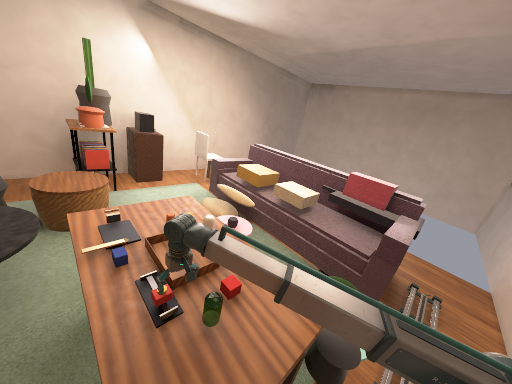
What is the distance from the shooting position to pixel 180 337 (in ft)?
2.004

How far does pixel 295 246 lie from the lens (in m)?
2.340

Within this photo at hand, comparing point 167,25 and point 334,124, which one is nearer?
point 167,25

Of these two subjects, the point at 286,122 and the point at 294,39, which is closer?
the point at 294,39

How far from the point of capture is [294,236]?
2332mm

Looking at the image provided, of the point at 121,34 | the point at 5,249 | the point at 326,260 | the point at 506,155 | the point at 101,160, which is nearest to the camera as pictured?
the point at 5,249

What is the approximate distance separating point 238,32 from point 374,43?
2.205 meters

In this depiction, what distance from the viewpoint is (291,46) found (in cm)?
360.0

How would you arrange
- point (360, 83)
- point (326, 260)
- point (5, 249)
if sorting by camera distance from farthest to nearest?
point (360, 83) → point (326, 260) → point (5, 249)

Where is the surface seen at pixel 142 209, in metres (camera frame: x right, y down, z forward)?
(-0.702, 0.108, 1.225)

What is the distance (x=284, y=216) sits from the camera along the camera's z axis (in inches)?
96.19

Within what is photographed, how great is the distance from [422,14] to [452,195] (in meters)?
4.077

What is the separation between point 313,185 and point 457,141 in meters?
3.862

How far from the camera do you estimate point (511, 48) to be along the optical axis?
7.429 ft

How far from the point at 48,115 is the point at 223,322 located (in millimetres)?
3732

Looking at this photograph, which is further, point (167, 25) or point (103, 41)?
point (167, 25)

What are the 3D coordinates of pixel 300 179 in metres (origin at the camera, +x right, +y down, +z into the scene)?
(0.689, -0.193, 3.064)

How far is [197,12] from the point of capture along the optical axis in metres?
3.026

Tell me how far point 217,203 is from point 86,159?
1.764m

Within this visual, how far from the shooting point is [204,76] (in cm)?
395.7

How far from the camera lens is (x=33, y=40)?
240.0cm

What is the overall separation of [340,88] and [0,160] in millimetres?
7117

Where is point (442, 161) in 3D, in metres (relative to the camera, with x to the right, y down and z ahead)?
(4.203, -0.687, 4.462)
